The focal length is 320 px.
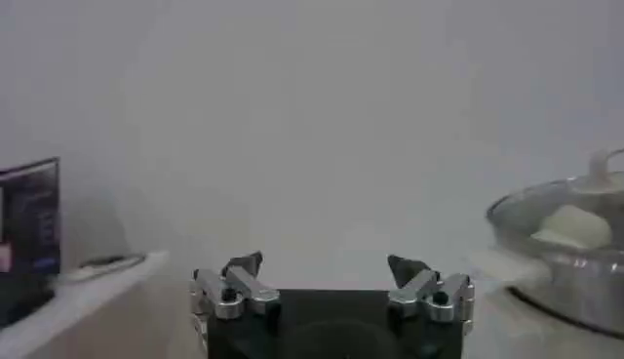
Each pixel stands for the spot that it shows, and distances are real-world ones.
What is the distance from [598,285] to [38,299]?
68.9 cm

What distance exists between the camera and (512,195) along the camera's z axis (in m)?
0.436

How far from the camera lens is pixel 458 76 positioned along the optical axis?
0.638 metres

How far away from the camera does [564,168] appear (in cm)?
63.5

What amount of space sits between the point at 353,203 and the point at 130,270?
0.450 metres

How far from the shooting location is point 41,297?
49.2cm

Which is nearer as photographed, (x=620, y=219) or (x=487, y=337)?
(x=620, y=219)

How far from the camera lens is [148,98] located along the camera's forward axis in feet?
2.274

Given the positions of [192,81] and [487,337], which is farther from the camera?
[192,81]

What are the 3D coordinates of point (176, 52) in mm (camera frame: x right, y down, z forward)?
(-278, -267, 670)

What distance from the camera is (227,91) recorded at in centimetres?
68.2

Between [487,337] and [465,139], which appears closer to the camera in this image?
[487,337]

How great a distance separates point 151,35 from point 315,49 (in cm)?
34.4

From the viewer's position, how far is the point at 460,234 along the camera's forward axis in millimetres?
691

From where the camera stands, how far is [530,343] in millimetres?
335

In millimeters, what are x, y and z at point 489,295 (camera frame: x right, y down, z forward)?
(204, 131, 362)

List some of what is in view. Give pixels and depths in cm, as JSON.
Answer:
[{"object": "steamer", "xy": [565, 263], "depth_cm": 27.0}, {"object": "bun", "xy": [574, 224], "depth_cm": 40.1}]

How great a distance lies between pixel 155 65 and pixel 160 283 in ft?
1.648
